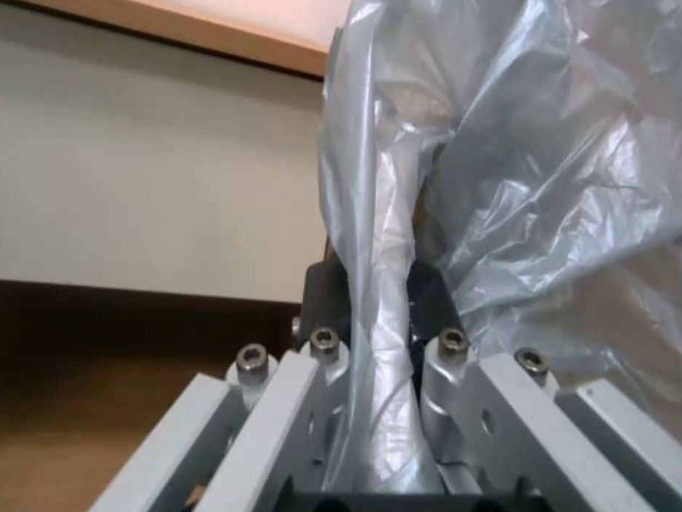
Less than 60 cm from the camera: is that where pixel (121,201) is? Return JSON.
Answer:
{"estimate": true}
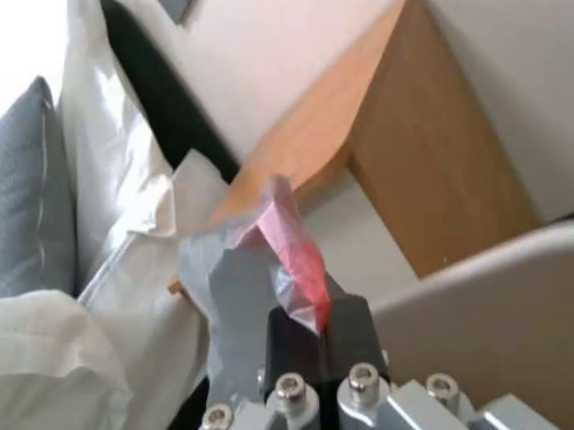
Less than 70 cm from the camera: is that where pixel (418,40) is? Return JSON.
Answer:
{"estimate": true}
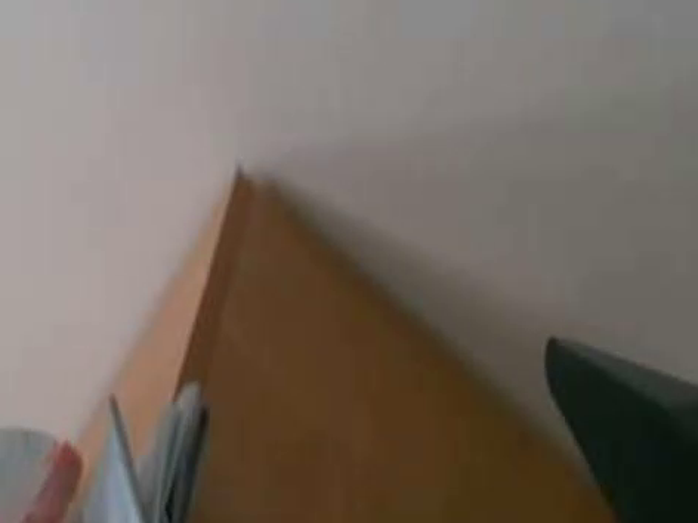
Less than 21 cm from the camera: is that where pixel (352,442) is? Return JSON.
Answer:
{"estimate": false}
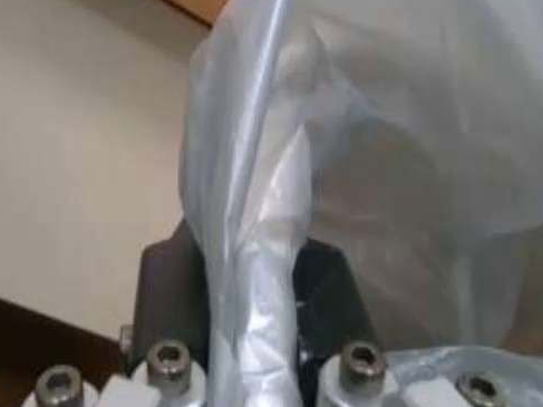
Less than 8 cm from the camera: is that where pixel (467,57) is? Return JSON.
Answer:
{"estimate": false}
